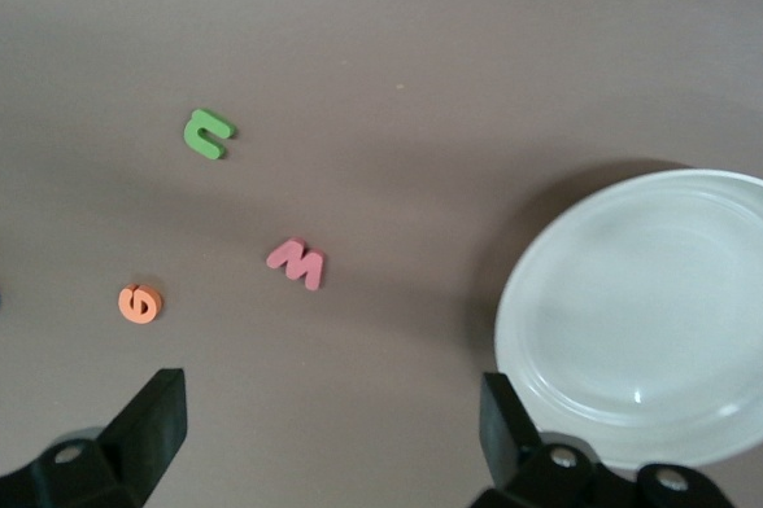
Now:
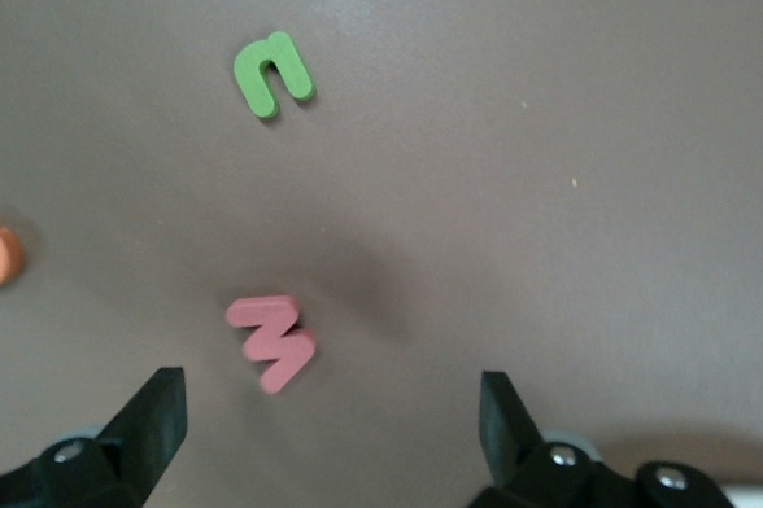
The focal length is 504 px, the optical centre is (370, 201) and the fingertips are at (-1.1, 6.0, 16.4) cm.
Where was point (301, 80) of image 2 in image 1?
[223, 128]
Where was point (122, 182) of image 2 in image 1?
[177, 230]
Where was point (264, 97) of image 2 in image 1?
[210, 148]
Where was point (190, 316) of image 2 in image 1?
[253, 276]
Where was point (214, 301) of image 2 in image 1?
[259, 261]
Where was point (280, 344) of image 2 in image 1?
[303, 263]
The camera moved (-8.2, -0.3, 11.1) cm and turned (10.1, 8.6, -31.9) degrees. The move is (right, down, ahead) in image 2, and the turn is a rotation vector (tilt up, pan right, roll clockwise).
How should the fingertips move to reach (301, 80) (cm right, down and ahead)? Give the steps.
Same point in image 1: (223, 128)
Lens distortion: small
Without the rotation = (223, 128) rotated by (-10.1, -8.6, 31.9) degrees = (185, 123)
Disparity in x = 185 - 301 = -116 px
Pixels from centre = 185 - 370 = -185 px
Depth = (focal length * move right - pixels from centre * move ahead) / disparity = (504 * (-8.2) - (-185) * 11.1) / (-116) = (-4132.8 - (-2053.5)) / (-116) = -2079.3 / (-116) = 17.9 cm
Right of the camera = (x - centre x) * depth / focal length = (301 - 370) * 17.9 / 504 = -2.5 cm
Down from the camera = (y - centre y) * depth / focal length = (80 - 201) * 17.9 / 504 = -4.3 cm
Offset = (right, down, depth) - fingertips = (-2.5, -4.3, 17.9) - (-1.1, 6.0, 16.4) = (-1.4, -10.3, 1.5) cm
Between the fingers? no
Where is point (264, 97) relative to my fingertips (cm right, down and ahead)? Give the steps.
Same point in image 1: (210, 148)
Lens distortion: small
Without the rotation = (210, 148) rotated by (-10.1, -8.6, 31.9) degrees = (161, 132)
Disparity in x = 161 - 264 = -103 px
Pixels from centre = 161 - 370 = -209 px
Depth = (focal length * move right - pixels from centre * move ahead) / disparity = (504 * (-8.2) - (-209) * 11.1) / (-103) = (-4132.8 - (-2319.9)) / (-103) = -1812.9 / (-103) = 17.6 cm
Right of the camera = (x - centre x) * depth / focal length = (264 - 370) * 17.6 / 504 = -3.7 cm
Down from the camera = (y - centre y) * depth / focal length = (97 - 201) * 17.6 / 504 = -3.6 cm
Offset = (right, down, depth) - fingertips = (-3.7, -3.6, 17.6) - (-1.1, 6.0, 16.4) = (-2.6, -9.6, 1.2) cm
Between the fingers? no
